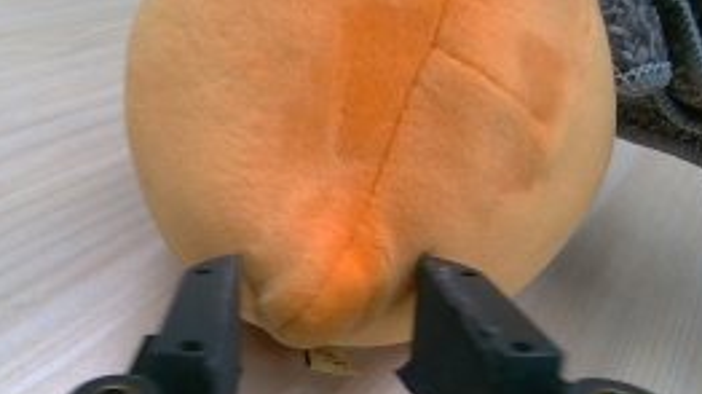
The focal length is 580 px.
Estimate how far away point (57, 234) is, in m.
0.180
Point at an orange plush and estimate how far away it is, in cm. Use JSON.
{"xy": [371, 92], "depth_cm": 9.6}
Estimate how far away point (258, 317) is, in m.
0.111
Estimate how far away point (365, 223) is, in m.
0.101
